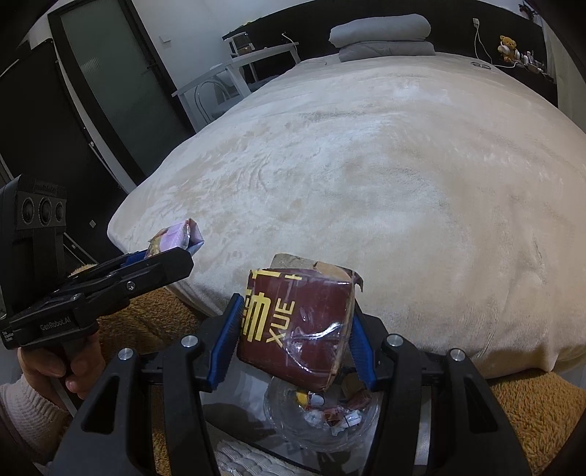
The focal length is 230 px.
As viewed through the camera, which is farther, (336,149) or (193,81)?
(193,81)

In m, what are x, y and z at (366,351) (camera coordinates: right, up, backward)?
(0.028, -0.039, -0.071)

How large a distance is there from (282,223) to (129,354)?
0.211 meters

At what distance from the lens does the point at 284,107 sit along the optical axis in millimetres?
503

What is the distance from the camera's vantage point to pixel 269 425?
479 mm

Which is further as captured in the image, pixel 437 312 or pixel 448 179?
pixel 448 179

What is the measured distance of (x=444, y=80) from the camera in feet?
1.258

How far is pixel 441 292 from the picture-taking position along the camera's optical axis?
146 mm

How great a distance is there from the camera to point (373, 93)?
0.401 meters

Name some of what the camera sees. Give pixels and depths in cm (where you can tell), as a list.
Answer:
- dark red carton (296, 326): 8.9 cm
- white desk (234, 70): 95.5 cm
- wrapper (175, 235): 13.4 cm
- clear plastic trash bowl (361, 430)
- orange fuzzy rug (534, 406)

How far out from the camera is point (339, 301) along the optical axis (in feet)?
0.300

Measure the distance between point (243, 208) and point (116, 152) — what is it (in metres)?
1.361

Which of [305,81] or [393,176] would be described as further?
[305,81]

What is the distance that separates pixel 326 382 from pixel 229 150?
46.0 centimetres

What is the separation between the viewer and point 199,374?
6.3cm

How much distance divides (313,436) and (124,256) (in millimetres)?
535

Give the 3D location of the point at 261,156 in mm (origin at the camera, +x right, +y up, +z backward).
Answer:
(-49, 149, -367)

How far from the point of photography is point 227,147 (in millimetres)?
446
